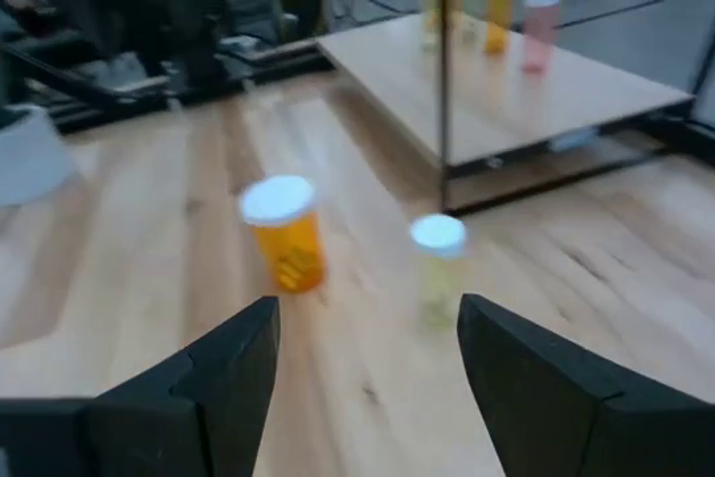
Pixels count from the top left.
<question>how far are the fingertips from the pale yellow bottle seen at x=438, y=231?</question>
<answer>About 121 millimetres.</answer>
<question>Does the extended centerline of the gripper come within 25 millimetres of the white cap seen at x=277, y=199? Yes or no?</question>
<answer>No.</answer>
<question>What forward distance along the gripper's pointing direction separates the fingertips from the white cap seen at x=277, y=199?</question>
<answer>About 155 millimetres.</answer>
